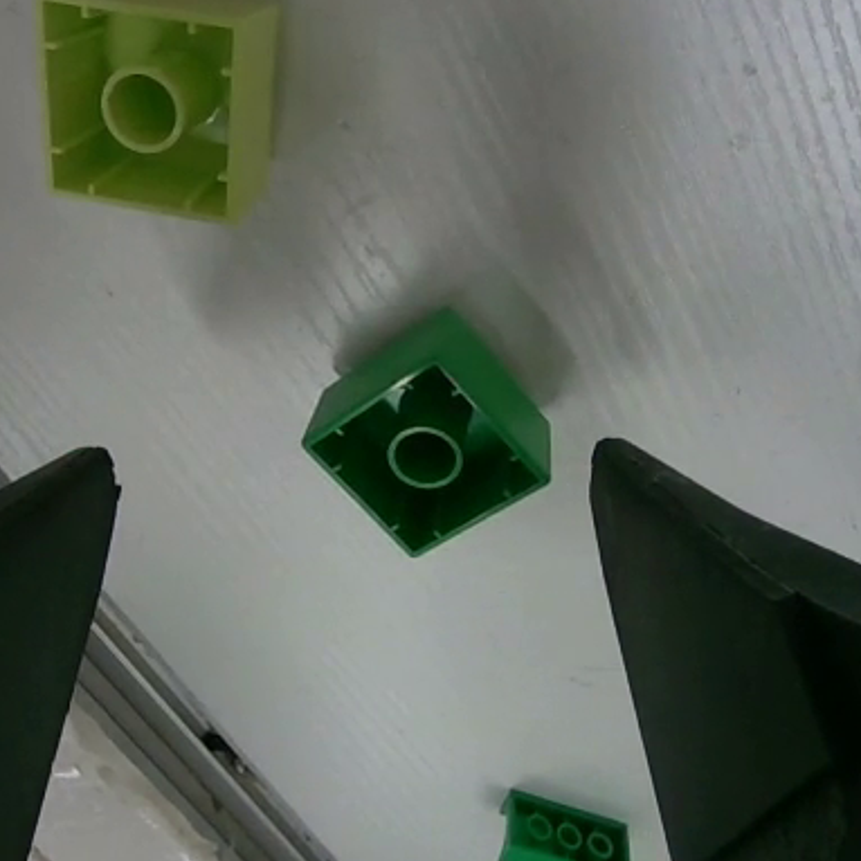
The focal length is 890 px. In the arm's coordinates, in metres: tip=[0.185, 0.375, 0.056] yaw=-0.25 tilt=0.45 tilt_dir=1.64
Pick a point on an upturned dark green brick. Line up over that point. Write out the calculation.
Upturned dark green brick: pixel (426, 430)
Where the gripper would land: (369, 407)
Offset right in the picture ~ 0.012 m
Offset up in the picture ~ 0.002 m
Picture right, in the arm's axes = (cos(yaw), sin(yaw)) = (cos(-0.25), sin(-0.25)) = (0.969, -0.247)
Picture up, in the arm's axes = (-sin(yaw), cos(yaw)) = (0.247, 0.969)
Move = offset right * picture right + offset up * picture up = 0.012 * (0.969, -0.247) + 0.002 * (0.247, 0.969) = (0.012, -0.001) m
Target = tip + move = (0.185, 0.375) + (0.012, -0.001) = (0.197, 0.374) m
Length of the move = sqrt(0.012**2 + (-0.001)**2) = 0.012 m
Lined up before moving (within 0.02 m)? 0.012 < 0.02, so yes
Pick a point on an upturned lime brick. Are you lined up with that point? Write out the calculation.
Upturned lime brick: pixel (158, 102)
Where the gripper would land: (369, 407)
Offset right in the picture ~ -0.032 m
Offset up in the picture ~ 0.057 m
Picture right, in the arm's axes = (cos(yaw), sin(yaw)) = (cos(-0.25), sin(-0.25)) = (0.969, -0.247)
Picture up, in the arm's axes = (-sin(yaw), cos(yaw)) = (0.247, 0.969)
Move = offset right * picture right + offset up * picture up = -0.032 * (0.969, -0.247) + 0.057 * (0.247, 0.969) = (-0.017, 0.063) m
Target = tip + move = (0.185, 0.375) + (-0.017, 0.063) = (0.168, 0.438) m
Length of the move = sqrt((-0.017)**2 + 0.063**2) = 0.065 m
Lined up (within 0.02 m)? 0.065 >= 0.02, so no
